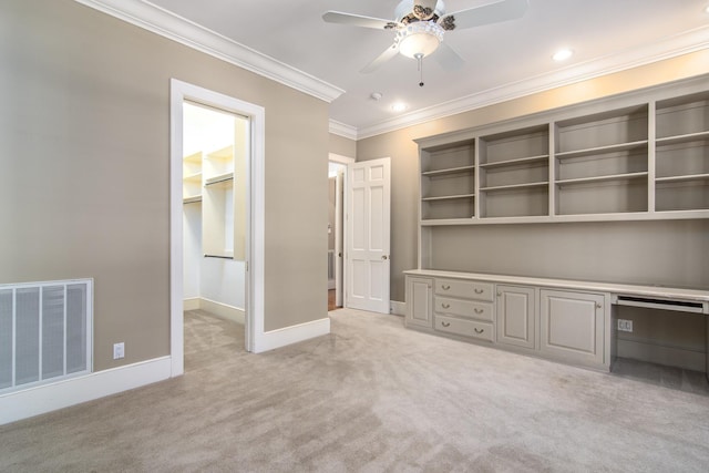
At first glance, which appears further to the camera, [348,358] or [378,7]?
[348,358]

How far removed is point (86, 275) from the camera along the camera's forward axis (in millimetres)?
2428

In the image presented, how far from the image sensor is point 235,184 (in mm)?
4258

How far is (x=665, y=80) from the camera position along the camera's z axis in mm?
3137

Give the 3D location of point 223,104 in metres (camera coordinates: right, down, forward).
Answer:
(-1.22, -1.23, 3.17)

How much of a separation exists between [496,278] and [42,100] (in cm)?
409

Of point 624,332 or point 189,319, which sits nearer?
point 624,332

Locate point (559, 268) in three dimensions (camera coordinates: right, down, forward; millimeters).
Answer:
(2213, 346, 3662)

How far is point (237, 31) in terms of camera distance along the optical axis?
296 cm

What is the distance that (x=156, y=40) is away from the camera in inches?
108

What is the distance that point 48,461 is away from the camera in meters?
1.77

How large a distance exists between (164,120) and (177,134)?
140 millimetres

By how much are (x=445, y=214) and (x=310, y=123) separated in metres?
2.12

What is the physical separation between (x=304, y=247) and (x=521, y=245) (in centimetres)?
251

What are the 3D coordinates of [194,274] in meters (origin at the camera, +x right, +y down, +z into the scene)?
(-2.61, 0.61, 5.54)

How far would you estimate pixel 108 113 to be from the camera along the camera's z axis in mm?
2518

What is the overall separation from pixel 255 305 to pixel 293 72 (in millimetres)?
2490

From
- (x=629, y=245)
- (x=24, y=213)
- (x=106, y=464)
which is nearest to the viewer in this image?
(x=106, y=464)

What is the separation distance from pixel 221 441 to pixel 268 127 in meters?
2.81

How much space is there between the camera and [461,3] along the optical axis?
2574 mm

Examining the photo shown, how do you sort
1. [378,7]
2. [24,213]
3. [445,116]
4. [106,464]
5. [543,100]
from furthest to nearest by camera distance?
[445,116] → [543,100] → [378,7] → [24,213] → [106,464]

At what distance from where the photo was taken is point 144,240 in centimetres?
270

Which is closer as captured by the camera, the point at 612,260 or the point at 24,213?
the point at 24,213
